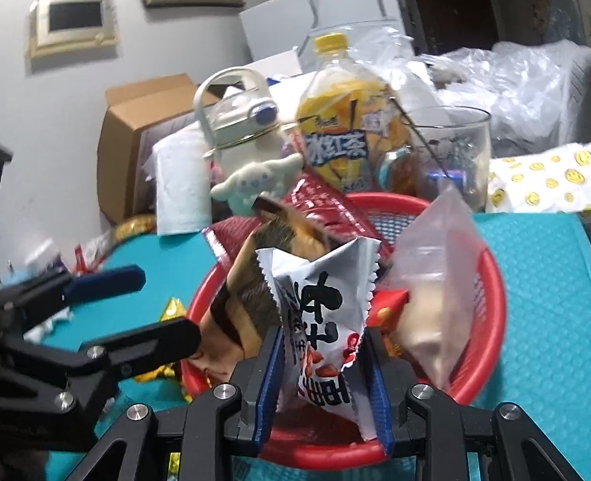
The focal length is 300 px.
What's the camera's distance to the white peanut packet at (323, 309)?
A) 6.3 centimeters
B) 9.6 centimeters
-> B) 9.6 centimeters
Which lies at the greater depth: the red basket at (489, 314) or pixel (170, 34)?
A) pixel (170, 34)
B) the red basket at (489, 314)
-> A) pixel (170, 34)
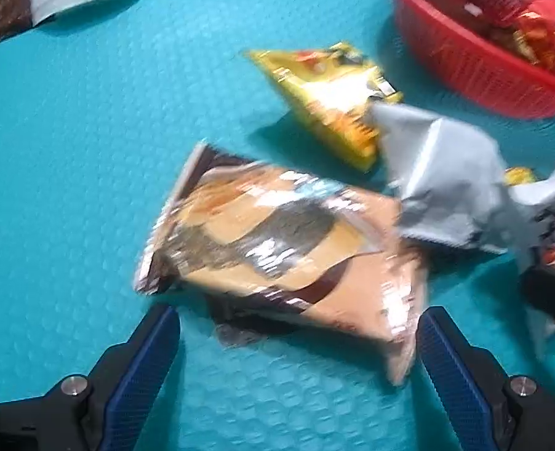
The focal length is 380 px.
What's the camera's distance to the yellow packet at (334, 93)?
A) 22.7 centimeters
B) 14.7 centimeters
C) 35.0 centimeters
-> B) 14.7 centimeters
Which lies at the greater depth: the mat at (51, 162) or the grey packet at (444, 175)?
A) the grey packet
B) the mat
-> B) the mat
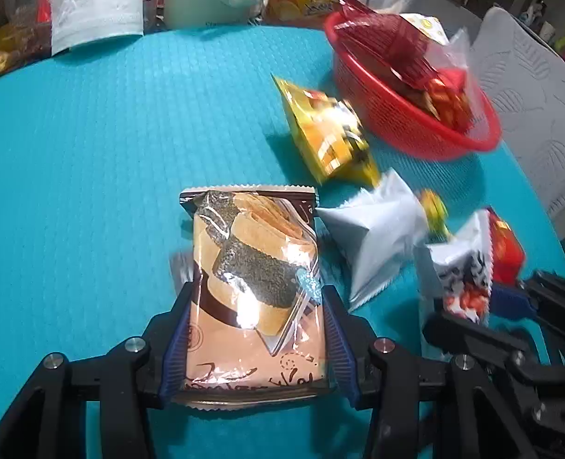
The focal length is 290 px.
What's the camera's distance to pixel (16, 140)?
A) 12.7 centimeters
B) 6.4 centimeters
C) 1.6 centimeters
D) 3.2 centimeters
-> A) 12.7 centimeters
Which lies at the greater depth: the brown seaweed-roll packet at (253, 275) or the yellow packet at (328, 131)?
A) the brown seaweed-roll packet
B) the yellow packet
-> B) the yellow packet
